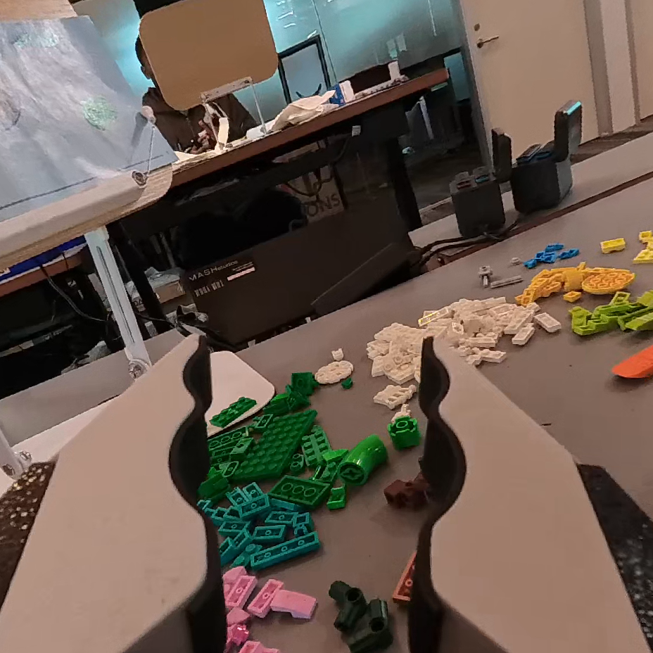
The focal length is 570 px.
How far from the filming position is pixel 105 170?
0.443m

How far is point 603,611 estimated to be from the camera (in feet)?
0.215

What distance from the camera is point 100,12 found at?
3552 millimetres

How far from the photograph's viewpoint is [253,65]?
1.684 meters

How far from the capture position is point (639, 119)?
4.599 metres

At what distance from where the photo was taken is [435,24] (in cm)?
416.7

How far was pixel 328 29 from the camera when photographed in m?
3.985

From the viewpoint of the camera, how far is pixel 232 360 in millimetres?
501
